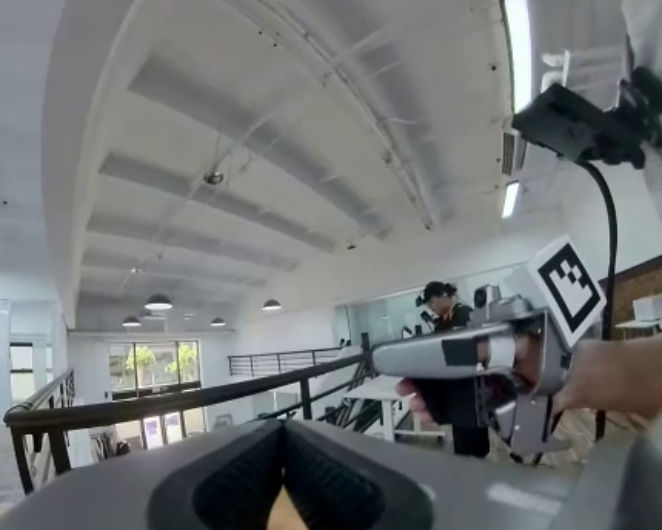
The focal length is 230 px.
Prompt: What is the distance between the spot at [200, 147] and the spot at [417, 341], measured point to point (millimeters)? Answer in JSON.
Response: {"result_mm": 3118}

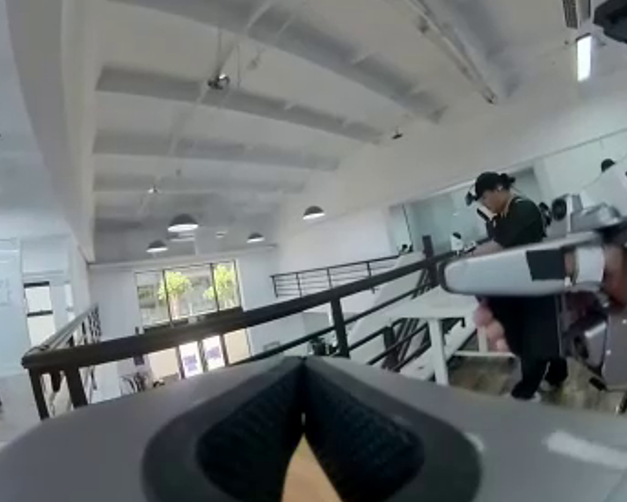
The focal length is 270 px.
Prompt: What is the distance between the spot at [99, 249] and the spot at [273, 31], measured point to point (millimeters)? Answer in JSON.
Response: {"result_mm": 5468}

